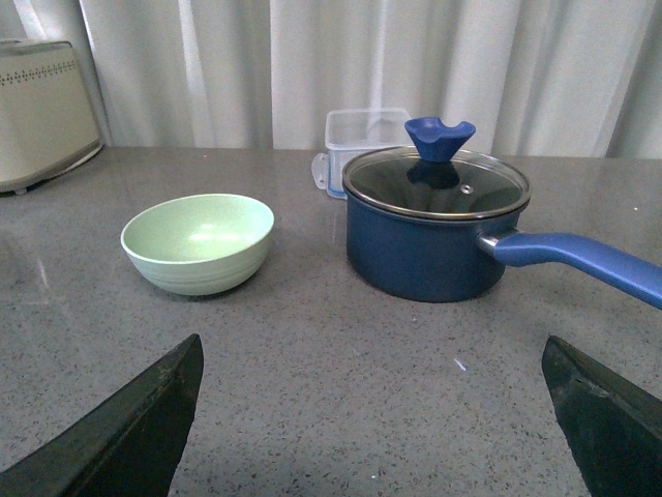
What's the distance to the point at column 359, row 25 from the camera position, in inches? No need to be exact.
26 in.

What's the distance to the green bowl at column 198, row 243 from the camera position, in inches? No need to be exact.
17 in.

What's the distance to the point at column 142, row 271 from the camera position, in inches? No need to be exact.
14 in.

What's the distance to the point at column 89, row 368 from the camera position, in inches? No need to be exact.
12 in.

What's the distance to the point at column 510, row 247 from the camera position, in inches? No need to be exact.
12 in.

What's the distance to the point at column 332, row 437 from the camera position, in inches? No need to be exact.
10 in.

